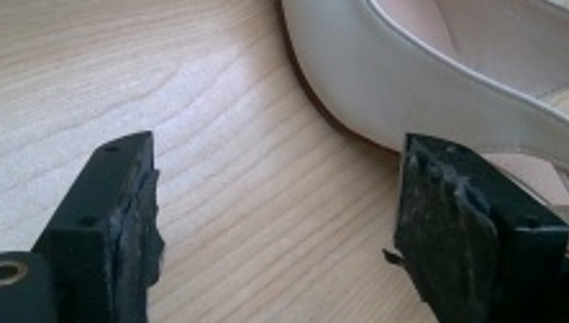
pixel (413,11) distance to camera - 9 inches.
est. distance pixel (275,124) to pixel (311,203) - 1 inch.
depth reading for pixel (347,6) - 7 inches.
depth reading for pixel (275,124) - 7 inches.
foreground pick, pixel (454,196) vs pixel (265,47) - Pixel (454,196).
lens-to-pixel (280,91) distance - 8 inches.
